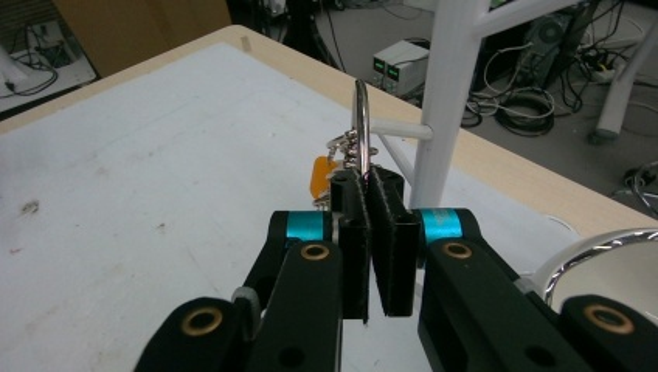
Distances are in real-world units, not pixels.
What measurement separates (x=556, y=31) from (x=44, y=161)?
1.703 meters

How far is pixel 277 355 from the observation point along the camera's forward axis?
0.047 m

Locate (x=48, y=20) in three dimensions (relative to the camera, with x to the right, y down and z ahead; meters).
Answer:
(-1.485, -0.886, 1.783)

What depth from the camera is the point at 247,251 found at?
28.9 centimetres

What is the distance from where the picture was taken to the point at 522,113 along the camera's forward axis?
146.6 cm

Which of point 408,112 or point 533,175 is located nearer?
point 533,175

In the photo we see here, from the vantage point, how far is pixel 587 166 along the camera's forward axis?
49.64 inches

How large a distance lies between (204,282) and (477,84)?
1.627 metres

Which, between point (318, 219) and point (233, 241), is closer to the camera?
point (318, 219)

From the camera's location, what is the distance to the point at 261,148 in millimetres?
375

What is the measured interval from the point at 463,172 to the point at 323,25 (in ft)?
7.129

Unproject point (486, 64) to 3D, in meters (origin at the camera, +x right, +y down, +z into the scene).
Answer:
(0.717, -0.554, 1.511)

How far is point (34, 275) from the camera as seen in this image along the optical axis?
289mm

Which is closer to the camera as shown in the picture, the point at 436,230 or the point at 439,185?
the point at 436,230

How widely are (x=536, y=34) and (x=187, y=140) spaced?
158.1 centimetres

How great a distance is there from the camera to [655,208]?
1100 millimetres

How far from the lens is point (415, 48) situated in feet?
5.494

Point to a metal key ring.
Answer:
(360, 129)
